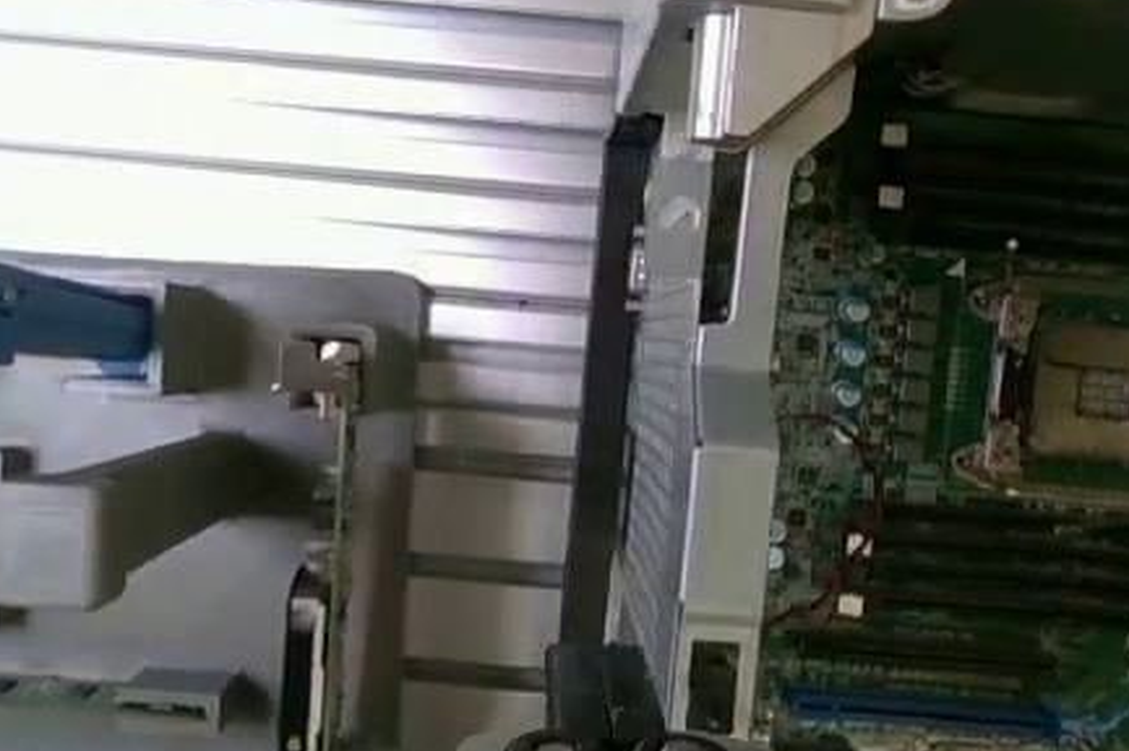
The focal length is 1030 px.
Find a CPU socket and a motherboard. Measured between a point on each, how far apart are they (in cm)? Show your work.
CPU socket: at (1106, 376), depth ≈ 35.0 cm
Motherboard: at (1059, 538), depth ≈ 35.3 cm
Gap in the image plane ≈ 5.8 cm
Depth gap = 35.3 - 35.0 = 0.3 cm
Distance = √(gap in the image plane² + depth gap²) = √(5.8² + 0.3²) = 5.8 cm
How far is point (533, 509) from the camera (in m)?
0.38
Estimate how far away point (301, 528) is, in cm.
37.4
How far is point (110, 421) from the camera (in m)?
0.37
